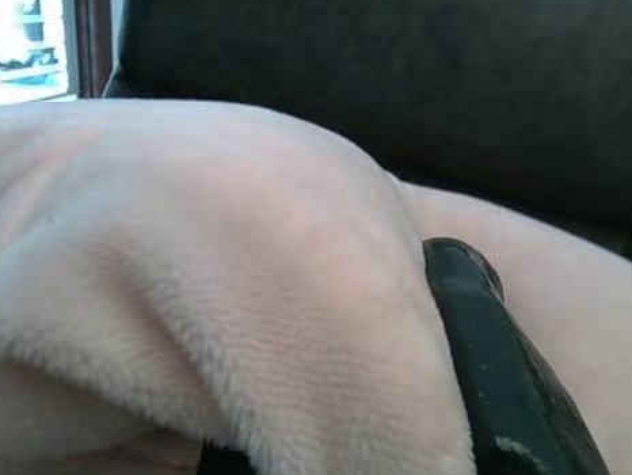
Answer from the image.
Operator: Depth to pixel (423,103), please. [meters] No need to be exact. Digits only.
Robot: 0.49
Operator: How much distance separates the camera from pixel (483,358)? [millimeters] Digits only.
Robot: 62
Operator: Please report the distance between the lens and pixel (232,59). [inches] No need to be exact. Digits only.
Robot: 21
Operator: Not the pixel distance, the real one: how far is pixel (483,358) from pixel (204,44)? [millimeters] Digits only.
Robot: 547
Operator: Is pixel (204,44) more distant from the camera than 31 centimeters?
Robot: yep
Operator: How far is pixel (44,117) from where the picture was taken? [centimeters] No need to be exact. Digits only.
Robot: 9
